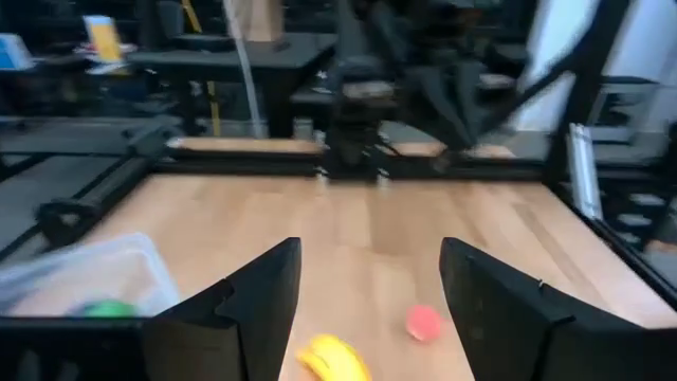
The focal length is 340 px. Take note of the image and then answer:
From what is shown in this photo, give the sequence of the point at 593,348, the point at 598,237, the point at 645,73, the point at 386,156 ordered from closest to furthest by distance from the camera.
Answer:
the point at 593,348 < the point at 598,237 < the point at 386,156 < the point at 645,73

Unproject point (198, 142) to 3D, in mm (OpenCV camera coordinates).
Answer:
(-301, -109, 716)

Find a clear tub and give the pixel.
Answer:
(87, 277)

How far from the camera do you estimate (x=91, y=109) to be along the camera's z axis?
301.6cm

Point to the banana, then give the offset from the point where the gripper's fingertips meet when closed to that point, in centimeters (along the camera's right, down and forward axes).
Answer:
(333, 358), offset (-1.7, 11.7, 17.3)

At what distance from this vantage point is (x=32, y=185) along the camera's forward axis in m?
2.157

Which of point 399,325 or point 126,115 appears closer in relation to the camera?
point 399,325

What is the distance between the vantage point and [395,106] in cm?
31.9

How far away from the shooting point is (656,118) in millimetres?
2777

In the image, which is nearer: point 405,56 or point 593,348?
point 593,348

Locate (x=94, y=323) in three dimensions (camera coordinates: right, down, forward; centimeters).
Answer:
(-2.6, 1.4, 3.6)

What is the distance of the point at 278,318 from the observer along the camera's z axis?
82 mm

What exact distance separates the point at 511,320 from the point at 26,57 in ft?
7.502

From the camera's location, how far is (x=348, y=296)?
380mm

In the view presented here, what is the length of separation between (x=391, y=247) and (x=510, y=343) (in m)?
0.392

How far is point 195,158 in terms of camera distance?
0.645 meters

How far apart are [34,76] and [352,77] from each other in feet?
6.635

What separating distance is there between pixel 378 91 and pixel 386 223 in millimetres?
240

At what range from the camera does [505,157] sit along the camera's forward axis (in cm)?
67.2
